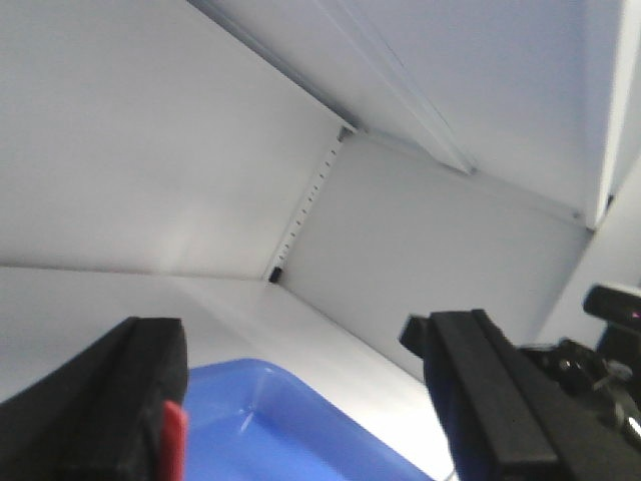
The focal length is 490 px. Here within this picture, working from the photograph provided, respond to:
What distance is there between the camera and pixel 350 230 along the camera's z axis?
707 mm

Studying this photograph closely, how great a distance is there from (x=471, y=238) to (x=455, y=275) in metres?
0.05

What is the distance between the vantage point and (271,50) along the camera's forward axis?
0.51m

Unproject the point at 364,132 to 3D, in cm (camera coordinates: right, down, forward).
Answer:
(8.1, -12.4, 71.4)

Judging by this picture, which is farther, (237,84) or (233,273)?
(233,273)

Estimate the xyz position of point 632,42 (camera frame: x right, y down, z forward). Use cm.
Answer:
(9.7, -5.3, 14.9)

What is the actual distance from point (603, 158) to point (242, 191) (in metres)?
0.42

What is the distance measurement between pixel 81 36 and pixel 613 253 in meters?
0.55

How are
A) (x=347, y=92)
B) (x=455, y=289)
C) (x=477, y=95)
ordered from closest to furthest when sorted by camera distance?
(x=477, y=95), (x=347, y=92), (x=455, y=289)

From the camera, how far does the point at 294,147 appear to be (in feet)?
2.16

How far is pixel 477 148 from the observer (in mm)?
487

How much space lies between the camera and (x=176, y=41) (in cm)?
44.7

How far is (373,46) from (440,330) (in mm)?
246

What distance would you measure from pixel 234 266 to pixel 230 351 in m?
0.22

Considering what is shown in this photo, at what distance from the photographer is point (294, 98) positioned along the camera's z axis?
0.61 m

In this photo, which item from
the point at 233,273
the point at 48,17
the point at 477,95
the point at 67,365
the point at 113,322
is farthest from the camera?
the point at 233,273

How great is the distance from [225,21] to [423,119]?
0.676 feet

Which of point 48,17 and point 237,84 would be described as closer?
point 48,17

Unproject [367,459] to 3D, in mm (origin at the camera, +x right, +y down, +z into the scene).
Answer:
(40, 166, 342)

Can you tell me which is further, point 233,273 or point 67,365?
point 233,273

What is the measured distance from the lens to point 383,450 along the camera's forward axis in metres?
0.34

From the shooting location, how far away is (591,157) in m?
0.28

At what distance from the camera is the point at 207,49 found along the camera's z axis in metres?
0.48
